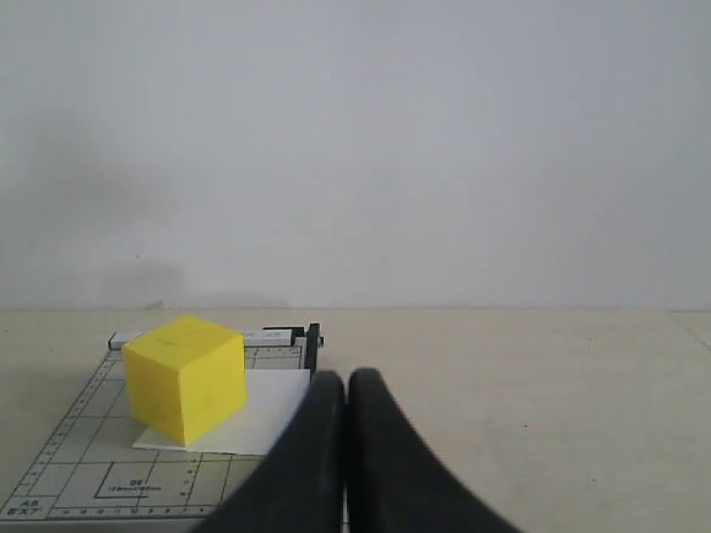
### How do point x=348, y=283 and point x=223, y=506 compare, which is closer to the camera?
Point x=223, y=506

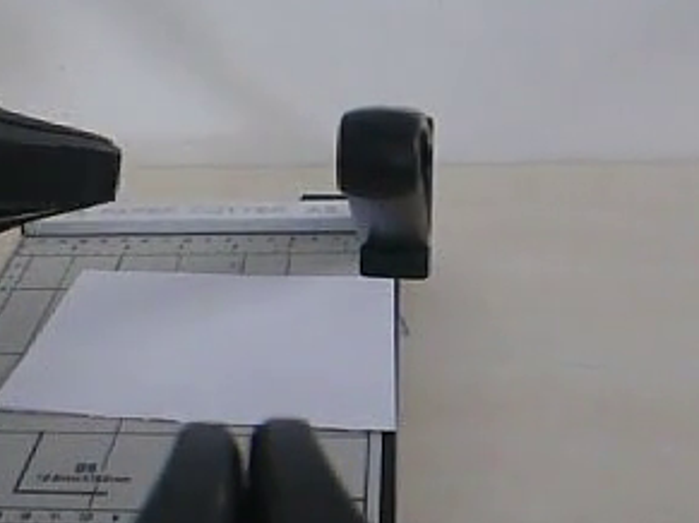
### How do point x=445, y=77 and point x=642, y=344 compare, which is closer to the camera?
Point x=642, y=344

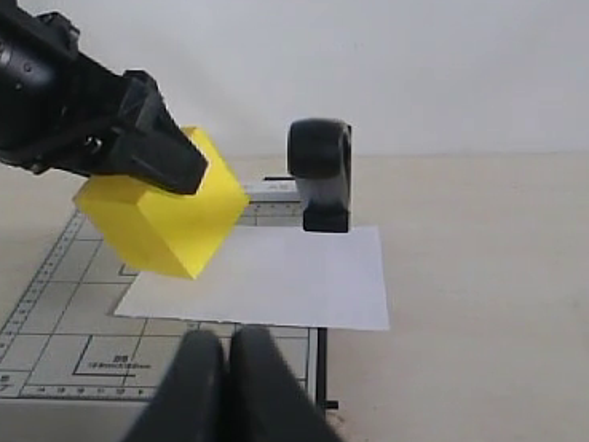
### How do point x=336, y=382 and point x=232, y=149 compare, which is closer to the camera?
Point x=336, y=382

